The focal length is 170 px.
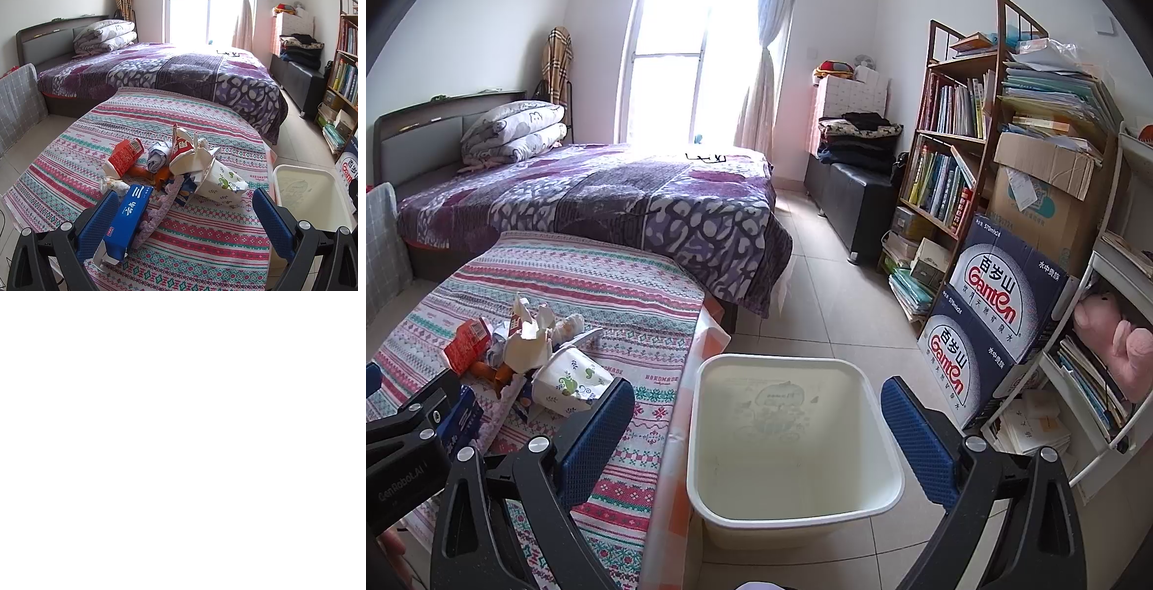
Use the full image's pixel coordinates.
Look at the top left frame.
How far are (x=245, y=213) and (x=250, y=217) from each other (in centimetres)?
1.3

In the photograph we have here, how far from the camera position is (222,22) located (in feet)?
6.625

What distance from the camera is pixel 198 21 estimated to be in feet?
6.938

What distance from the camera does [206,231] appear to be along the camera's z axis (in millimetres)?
244

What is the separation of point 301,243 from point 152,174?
29.5 centimetres

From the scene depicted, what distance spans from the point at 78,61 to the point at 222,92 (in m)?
1.397

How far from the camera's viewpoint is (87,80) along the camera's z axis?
0.799m

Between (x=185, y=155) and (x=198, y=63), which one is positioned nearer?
(x=185, y=155)

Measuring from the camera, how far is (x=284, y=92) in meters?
1.545

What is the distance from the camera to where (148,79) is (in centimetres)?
70.0

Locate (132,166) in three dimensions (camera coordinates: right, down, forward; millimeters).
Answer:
(-95, 44, 332)

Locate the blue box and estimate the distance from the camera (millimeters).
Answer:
(128, 219), 199 millimeters

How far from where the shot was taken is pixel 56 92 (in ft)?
3.006

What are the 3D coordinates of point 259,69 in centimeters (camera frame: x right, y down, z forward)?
(44.2, -42.1, 77.3)

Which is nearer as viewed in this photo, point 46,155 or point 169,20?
point 46,155

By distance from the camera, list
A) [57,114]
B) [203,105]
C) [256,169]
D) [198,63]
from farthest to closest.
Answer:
[57,114] > [198,63] > [203,105] > [256,169]

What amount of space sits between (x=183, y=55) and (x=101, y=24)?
3.959ft

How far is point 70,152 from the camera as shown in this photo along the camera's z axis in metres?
0.385
